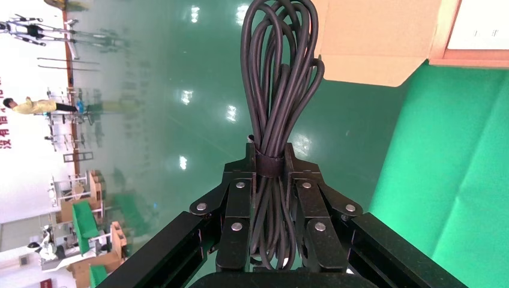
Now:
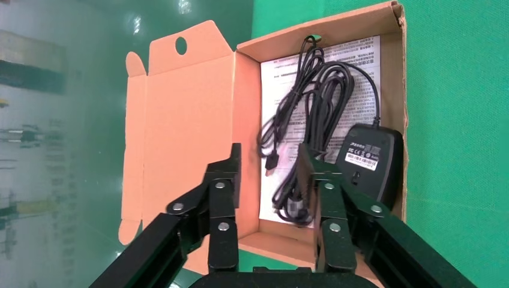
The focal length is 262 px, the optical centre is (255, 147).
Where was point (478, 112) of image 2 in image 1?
out of view
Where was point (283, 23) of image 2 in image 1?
out of view
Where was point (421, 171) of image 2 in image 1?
out of view
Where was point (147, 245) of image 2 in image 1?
on the gripper
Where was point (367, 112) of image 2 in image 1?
out of view
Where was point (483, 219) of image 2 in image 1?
out of view
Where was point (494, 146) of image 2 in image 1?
out of view
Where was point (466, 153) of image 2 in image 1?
out of view
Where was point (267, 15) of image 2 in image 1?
out of view
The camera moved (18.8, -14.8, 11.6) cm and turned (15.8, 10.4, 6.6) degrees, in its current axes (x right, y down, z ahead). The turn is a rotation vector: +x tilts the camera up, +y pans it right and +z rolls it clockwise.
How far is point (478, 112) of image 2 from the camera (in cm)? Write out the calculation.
Same point in image 1: out of view, so can't triangulate
Estimated depth ≈ 20.3 cm
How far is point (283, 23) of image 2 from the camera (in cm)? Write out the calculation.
Same point in image 1: out of view, so can't triangulate
Estimated depth ≈ 30.3 cm
